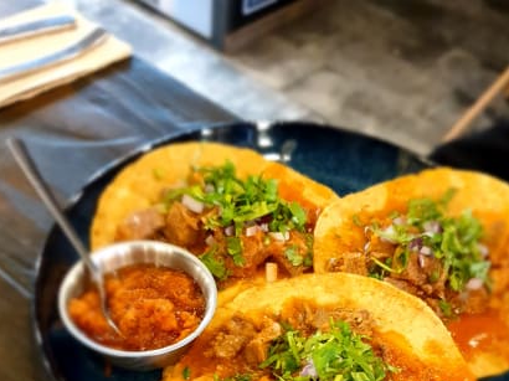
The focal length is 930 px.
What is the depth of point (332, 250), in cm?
42.8
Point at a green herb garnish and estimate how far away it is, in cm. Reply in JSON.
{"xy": [329, 372], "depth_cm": 43.2}
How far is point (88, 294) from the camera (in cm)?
40.2
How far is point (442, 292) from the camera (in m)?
0.453
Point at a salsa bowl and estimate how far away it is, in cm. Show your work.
Position in the image: (127, 261)
Edges: (58, 308), (215, 288)
Size in pixels = sqrt((215 - 58)**2 + (308 - 288)**2) = 158 px
Actual size ~ 7.0 cm
Distance = focal length * actual size / size in pixels = 930 * 7.0 / 158 = 41.2 cm
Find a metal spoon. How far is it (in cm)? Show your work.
Position in the image: (61, 222)
Edges: (11, 138), (121, 331)
Size in pixels = sqrt((121 - 11)**2 + (331 - 138)**2) = 222 px
Actual size ~ 9.4 cm
Distance = focal length * actual size / size in pixels = 930 * 9.4 / 222 = 39.4 cm
